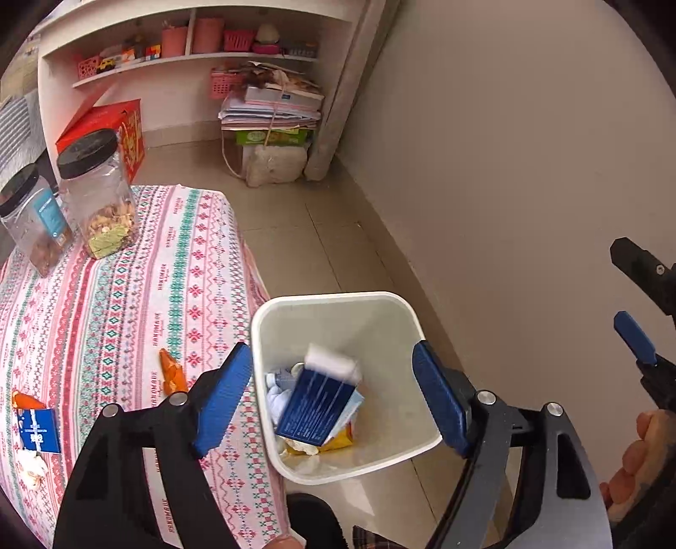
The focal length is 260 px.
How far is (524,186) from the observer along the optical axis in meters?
0.358

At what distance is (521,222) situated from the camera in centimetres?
38.0

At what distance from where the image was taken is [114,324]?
23.4 cm

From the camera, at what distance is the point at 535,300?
0.369m

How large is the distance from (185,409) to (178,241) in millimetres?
327

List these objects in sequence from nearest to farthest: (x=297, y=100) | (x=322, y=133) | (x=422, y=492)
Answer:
(x=422, y=492), (x=297, y=100), (x=322, y=133)

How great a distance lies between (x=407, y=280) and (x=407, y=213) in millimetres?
181

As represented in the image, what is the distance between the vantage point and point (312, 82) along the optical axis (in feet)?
2.421

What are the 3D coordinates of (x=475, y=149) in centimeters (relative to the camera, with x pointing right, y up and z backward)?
(30.1, 27.3, -43.8)

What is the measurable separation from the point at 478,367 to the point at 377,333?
0.958 ft

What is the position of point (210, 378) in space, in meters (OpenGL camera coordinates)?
(-0.044, -0.035, -0.080)

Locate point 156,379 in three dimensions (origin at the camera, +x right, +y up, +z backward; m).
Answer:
(-0.192, -0.109, -0.219)

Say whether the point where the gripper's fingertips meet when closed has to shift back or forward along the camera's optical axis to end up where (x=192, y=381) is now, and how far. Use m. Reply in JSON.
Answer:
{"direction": "forward", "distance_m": 0.102}

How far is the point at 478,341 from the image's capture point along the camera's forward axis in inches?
19.49

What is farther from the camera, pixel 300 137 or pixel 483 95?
pixel 300 137

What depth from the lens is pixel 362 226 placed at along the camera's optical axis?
0.847 m

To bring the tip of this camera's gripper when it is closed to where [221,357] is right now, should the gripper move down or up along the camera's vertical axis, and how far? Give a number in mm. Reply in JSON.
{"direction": "down", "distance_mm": 52}

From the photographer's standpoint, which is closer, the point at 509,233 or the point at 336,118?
the point at 509,233

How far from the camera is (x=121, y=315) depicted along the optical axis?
0.244 m

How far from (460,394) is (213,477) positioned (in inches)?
9.77

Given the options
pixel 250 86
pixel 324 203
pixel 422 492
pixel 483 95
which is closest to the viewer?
pixel 483 95

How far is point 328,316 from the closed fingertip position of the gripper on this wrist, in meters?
0.235

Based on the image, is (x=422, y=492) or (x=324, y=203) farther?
(x=324, y=203)

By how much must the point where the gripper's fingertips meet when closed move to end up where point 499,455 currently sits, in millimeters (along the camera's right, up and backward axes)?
(42, -10, 87)

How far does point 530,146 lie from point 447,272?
346 mm

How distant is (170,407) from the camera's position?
0.063 m

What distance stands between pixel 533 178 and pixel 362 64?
0.583 m
